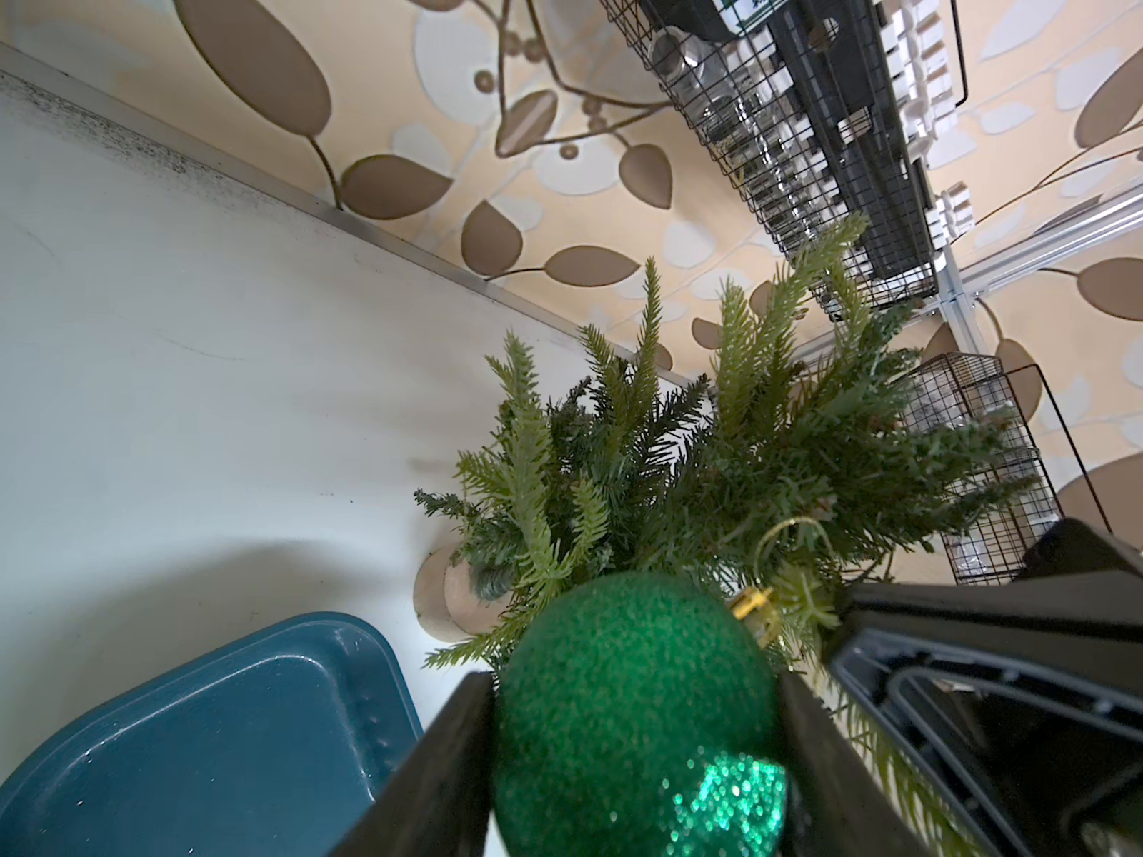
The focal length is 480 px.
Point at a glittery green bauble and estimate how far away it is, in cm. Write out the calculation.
Position in the image: (636, 700)
Endpoints: (497, 714), (775, 714)
Apparent span = 775 - 497 = 278 px
Actual span ≈ 4.5 cm
Distance from the camera = focal length * actual span / apparent span = 480 * 4.5 / 278 = 7.8 cm
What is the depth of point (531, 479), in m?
0.174
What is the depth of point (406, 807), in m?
0.062
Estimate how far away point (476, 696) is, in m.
0.084
